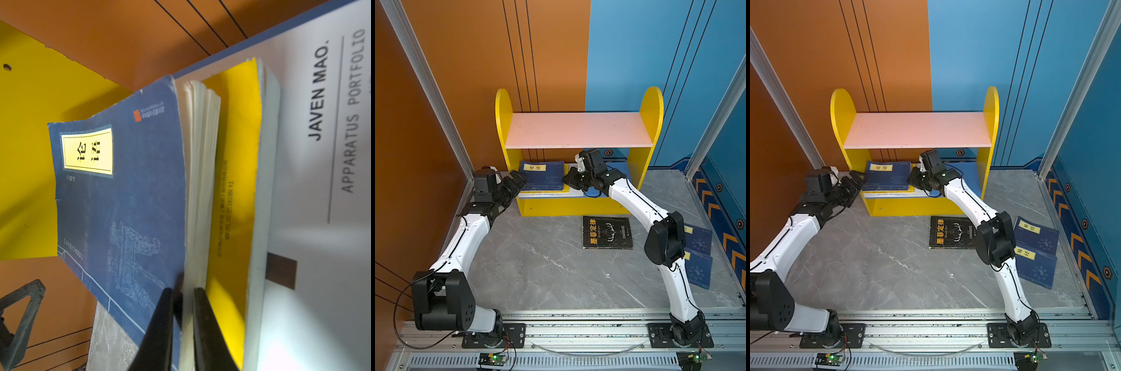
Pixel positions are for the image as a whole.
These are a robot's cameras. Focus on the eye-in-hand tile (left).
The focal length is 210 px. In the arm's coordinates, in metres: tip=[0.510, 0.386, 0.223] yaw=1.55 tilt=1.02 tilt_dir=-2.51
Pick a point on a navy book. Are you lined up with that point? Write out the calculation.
Navy book: at (123, 192)
Going straight down, the gripper lands at: (180, 298)
Error right in the picture ≈ -0.040 m
Error up in the picture ≈ 0.052 m
Picture right, in the arm's axes = (cos(yaw), sin(yaw)) = (cos(1.55), sin(1.55)) = (0.021, 1.000)
Picture up, in the arm's axes = (-sin(yaw), cos(yaw)) = (-1.000, 0.021)
Move = error right × picture right + error up × picture up = -0.040 × (0.021, 1.000) + 0.052 × (-1.000, 0.021) = (-0.053, -0.039) m
Target = tip + move = (0.510, 0.386) + (-0.053, -0.039) = (0.457, 0.347) m
Distance to move = √((-0.053)² + (-0.039)²) = 0.066 m
Lined up (within 0.02 m)? 0.066 ≥ 0.02, so no
